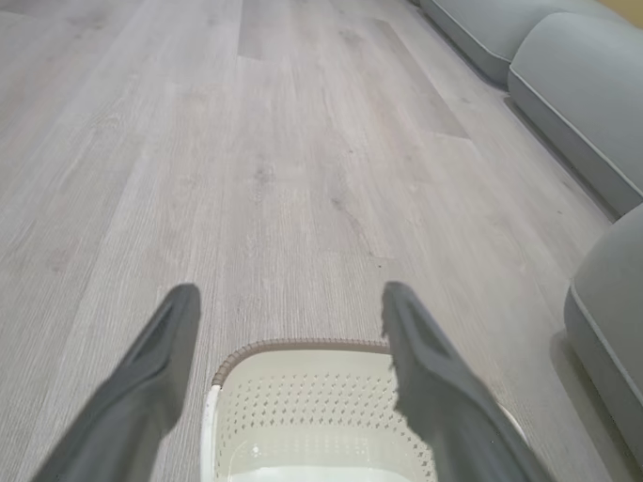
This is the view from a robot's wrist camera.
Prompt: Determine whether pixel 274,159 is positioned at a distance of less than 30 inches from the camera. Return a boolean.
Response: False

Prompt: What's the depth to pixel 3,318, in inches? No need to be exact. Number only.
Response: 24

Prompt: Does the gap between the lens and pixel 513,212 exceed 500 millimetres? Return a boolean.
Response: True

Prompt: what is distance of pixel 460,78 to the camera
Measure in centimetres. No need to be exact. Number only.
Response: 195

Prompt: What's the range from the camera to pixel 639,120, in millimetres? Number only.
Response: 1184

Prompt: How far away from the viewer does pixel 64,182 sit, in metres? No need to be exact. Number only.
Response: 0.83

